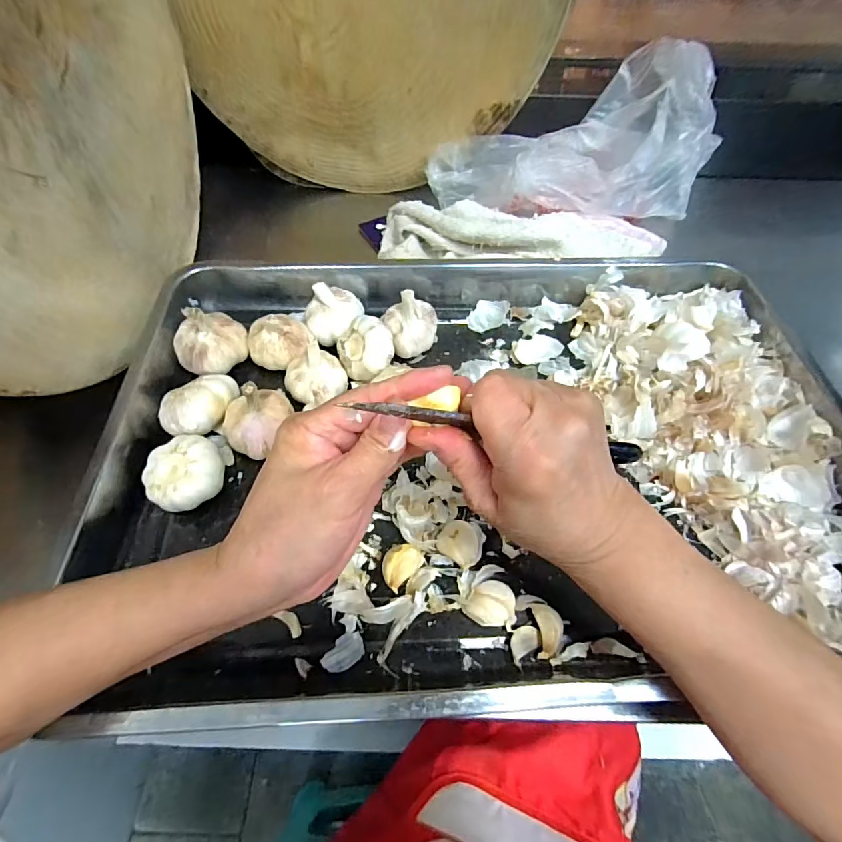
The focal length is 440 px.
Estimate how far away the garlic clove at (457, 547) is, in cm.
32.8
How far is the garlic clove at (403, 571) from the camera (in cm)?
32.0
